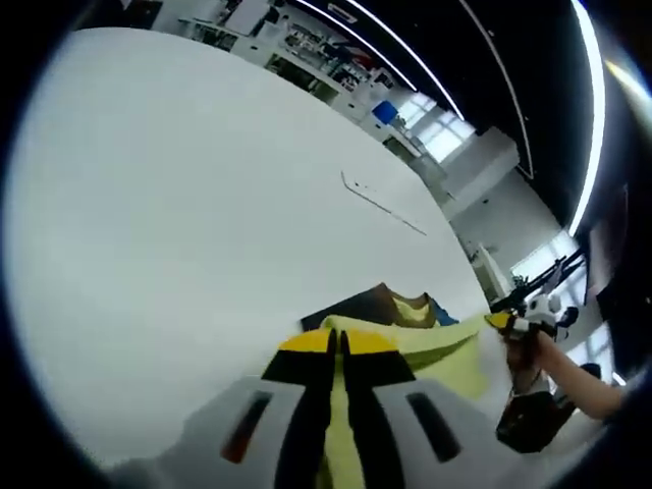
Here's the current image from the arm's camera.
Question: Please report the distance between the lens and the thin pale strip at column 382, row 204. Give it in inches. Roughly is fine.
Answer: 17 inches

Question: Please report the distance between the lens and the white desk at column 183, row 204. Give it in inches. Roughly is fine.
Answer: 6 inches

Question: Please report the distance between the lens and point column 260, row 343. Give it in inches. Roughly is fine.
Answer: 5 inches

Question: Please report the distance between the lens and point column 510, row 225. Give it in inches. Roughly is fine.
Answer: 141 inches

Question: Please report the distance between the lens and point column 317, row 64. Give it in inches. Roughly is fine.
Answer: 102 inches

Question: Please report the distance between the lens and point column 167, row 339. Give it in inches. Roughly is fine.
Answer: 4 inches

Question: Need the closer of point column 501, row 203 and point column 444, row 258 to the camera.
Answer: point column 444, row 258

